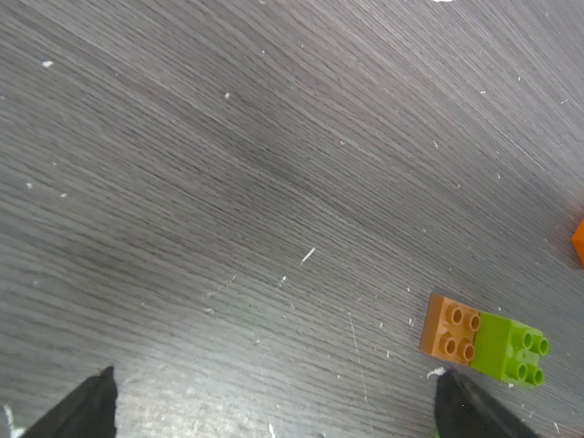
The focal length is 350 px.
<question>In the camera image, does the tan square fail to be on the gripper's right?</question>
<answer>no</answer>
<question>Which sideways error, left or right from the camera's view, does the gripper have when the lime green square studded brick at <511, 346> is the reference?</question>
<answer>left</answer>
